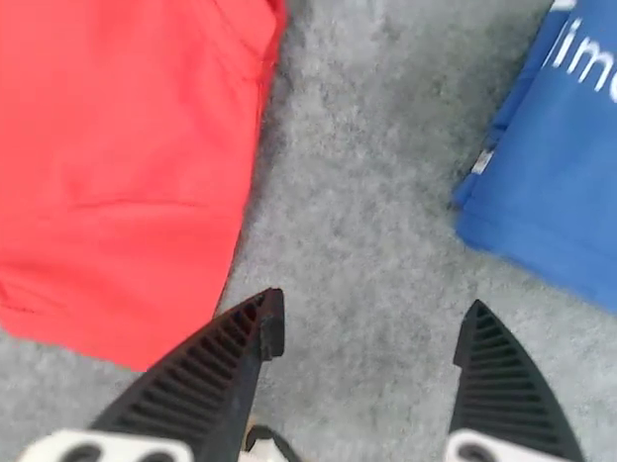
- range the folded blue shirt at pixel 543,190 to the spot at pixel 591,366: 12.3 centimetres.
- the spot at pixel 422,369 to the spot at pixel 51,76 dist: 22.7 centimetres.
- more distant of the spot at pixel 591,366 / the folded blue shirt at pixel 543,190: The spot at pixel 591,366.
